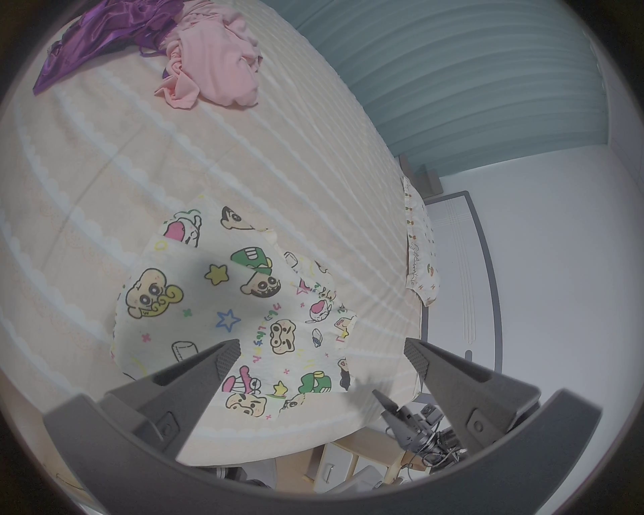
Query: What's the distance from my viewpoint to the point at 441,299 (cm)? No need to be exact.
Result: 92cm.
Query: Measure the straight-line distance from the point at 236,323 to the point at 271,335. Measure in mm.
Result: 49mm.
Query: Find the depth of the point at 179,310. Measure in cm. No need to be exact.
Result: 12cm.
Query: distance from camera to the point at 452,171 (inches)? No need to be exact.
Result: 51in.
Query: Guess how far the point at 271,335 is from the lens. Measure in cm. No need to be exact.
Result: 20cm.
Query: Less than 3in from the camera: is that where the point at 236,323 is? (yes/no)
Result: No.
